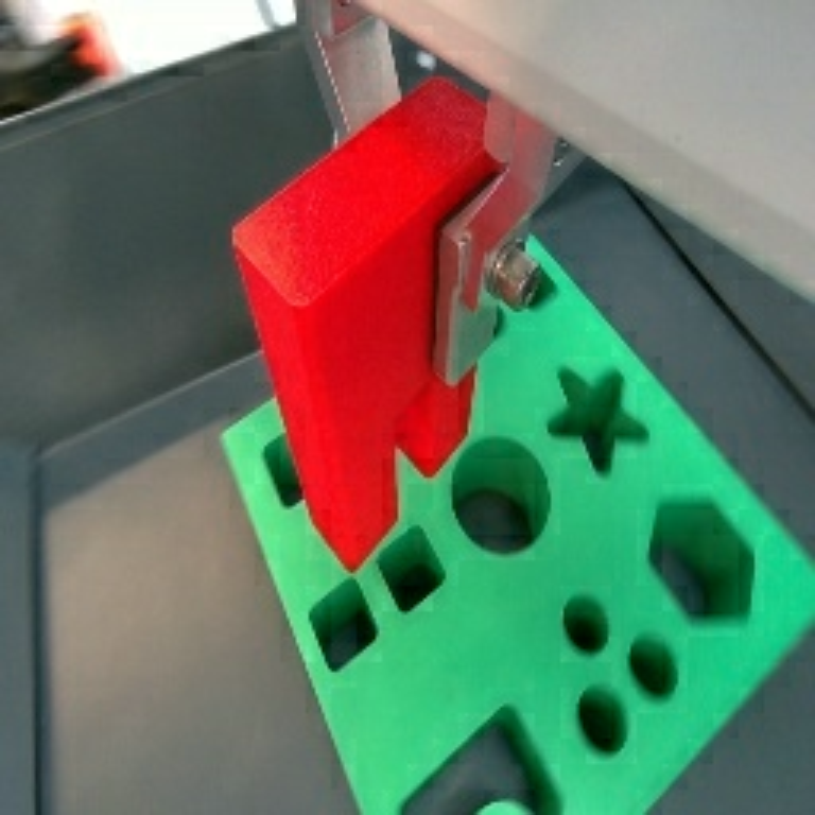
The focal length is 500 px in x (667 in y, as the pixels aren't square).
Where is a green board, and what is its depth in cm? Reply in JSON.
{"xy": [587, 590], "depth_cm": 24.3}
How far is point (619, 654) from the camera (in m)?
0.230
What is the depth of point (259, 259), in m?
0.113
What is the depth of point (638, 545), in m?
0.251
